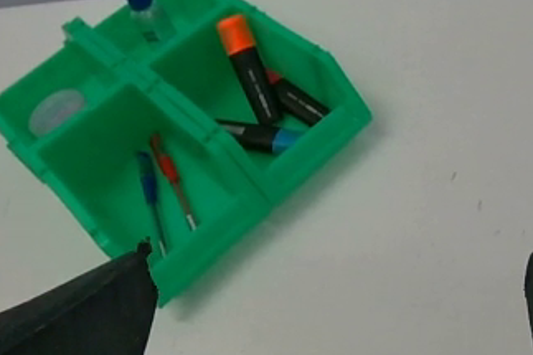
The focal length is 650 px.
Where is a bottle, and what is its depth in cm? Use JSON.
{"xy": [152, 20], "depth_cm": 62.7}
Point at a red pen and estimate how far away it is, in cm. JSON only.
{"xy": [167, 165], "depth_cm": 60.0}
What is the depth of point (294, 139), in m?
0.582
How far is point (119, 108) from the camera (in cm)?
57.9
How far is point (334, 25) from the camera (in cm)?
69.0
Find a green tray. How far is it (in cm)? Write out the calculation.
Location: (170, 89)
Edges: (64, 202), (268, 18)
Apparent size = sqrt((268 - 64)^2 + (202 - 18)^2) = 275 px
Actual size ≈ 23.5 cm
Depth = focal length * actual size / apparent size = 650 * 23.5 / 275 = 55.5 cm
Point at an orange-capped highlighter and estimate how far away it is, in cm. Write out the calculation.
Location: (240, 45)
Edges: (228, 17), (272, 124)
Apparent size = sqrt((272 - 228)^2 + (124 - 17)^2) = 116 px
Actual size ≈ 10.8 cm
Depth = focal length * actual size / apparent size = 650 * 10.8 / 116 = 60.5 cm
